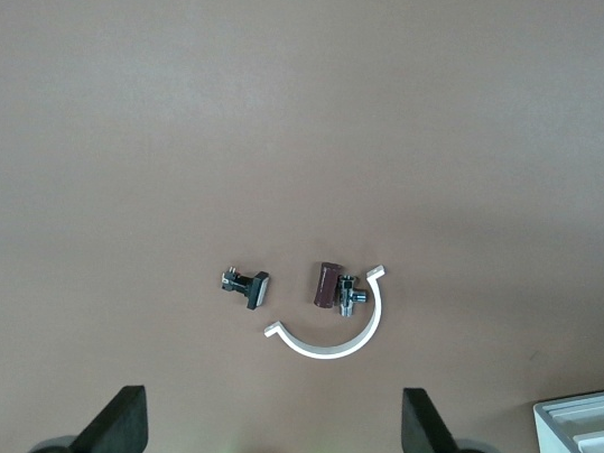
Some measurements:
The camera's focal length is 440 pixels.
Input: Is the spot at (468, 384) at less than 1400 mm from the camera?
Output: Yes
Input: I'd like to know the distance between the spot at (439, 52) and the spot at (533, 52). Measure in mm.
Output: 119 mm
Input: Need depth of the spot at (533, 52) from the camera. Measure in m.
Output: 0.562 m
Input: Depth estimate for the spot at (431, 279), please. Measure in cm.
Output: 62.8 cm
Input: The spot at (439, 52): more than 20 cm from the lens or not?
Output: Yes
